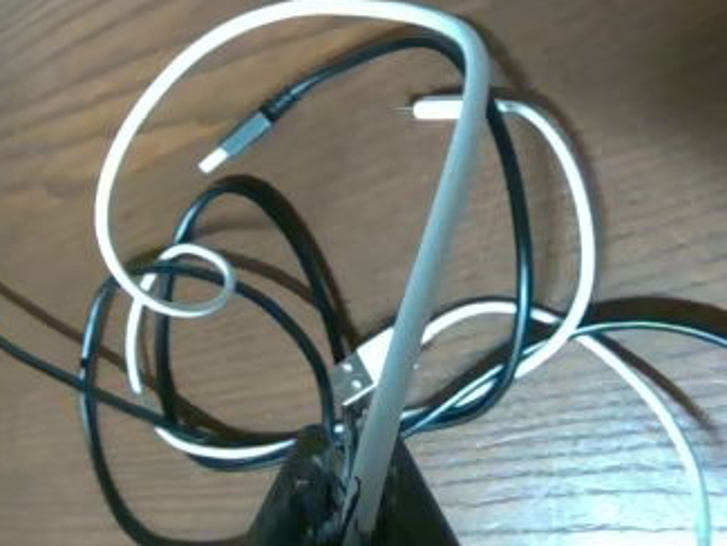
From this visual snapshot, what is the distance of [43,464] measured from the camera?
31.8 cm

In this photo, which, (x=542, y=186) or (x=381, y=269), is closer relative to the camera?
(x=542, y=186)

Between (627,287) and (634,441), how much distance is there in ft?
0.134

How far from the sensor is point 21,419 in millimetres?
325

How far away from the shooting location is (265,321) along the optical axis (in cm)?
25.6

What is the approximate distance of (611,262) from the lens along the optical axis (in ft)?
0.654

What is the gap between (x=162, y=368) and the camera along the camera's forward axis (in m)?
0.281

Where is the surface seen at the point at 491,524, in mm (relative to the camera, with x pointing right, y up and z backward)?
(37, -74, -219)

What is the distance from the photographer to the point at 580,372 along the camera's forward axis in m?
0.205

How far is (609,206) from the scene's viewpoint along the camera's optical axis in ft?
0.651

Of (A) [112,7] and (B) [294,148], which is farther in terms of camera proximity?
(A) [112,7]

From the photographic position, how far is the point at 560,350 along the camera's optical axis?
0.679ft

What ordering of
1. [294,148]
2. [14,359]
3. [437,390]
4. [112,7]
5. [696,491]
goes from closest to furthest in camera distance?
[696,491] → [437,390] → [294,148] → [112,7] → [14,359]

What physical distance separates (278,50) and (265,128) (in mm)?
28

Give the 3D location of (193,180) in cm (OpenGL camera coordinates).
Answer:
(-6.4, 3.5, -27.0)

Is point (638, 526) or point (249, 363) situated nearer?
point (638, 526)

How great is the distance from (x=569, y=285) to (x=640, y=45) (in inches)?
2.63

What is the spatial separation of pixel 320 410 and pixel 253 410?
2.8cm

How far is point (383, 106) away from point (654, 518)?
0.140 m

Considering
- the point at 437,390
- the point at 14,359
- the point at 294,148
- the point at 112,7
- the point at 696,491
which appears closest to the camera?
the point at 696,491

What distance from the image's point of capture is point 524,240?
0.672 feet

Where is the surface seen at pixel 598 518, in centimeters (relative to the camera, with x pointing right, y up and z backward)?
(6.3, -6.6, -20.4)

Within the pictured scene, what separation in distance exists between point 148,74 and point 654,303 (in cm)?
20.1
